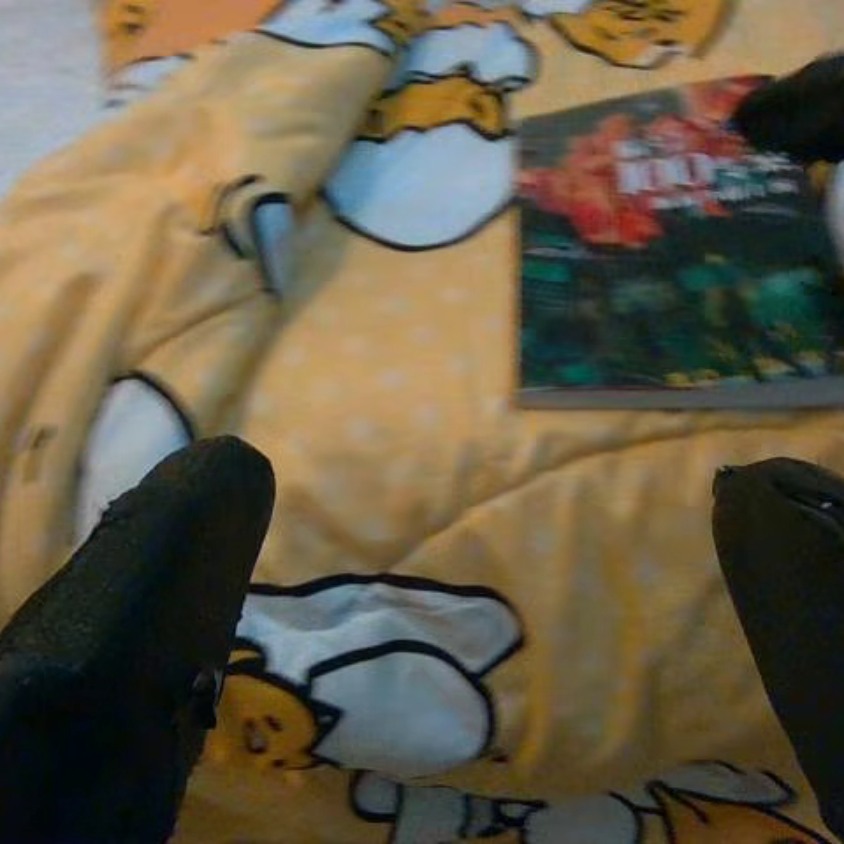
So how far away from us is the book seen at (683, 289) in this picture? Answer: 31.7 centimetres.
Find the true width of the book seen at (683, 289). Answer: 13.8 centimetres.
